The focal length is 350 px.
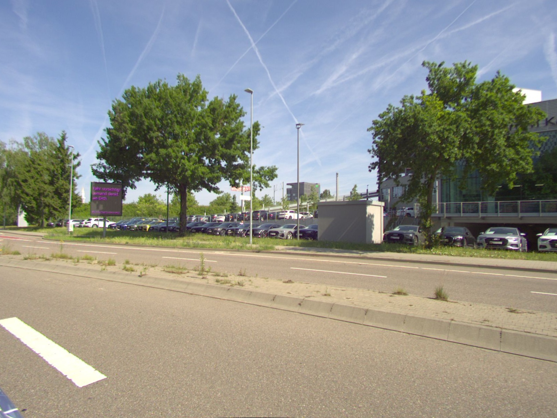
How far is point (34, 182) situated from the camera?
50.8 m

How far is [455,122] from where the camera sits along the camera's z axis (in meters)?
14.6

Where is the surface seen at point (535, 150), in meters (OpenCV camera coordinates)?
(10.77, -2.39, 15.29)

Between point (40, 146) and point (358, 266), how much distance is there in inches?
2456

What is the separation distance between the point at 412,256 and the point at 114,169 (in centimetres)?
2437

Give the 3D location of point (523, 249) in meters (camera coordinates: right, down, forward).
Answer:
(10.93, 1.78, 16.25)

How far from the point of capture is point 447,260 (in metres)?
14.2

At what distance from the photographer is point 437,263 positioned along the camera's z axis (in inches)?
541

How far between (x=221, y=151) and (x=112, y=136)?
8.54 meters

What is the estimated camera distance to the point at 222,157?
92.5ft

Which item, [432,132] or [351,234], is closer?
[432,132]

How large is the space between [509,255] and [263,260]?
10142 millimetres

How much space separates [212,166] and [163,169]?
30.2 ft

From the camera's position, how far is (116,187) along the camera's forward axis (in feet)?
93.5

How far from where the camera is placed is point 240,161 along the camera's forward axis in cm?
2988

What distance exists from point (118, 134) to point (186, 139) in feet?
15.9

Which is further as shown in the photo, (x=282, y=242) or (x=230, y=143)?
(x=230, y=143)

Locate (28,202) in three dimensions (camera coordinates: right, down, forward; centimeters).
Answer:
(-3729, -92, 4959)

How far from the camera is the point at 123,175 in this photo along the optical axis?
29993mm

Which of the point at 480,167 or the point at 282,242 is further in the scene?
the point at 282,242

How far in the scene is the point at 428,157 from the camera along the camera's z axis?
1622 cm

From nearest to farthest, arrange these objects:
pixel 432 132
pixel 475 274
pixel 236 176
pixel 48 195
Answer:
pixel 475 274 < pixel 432 132 < pixel 236 176 < pixel 48 195

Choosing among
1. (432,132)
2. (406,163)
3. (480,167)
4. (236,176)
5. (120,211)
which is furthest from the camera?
(236,176)
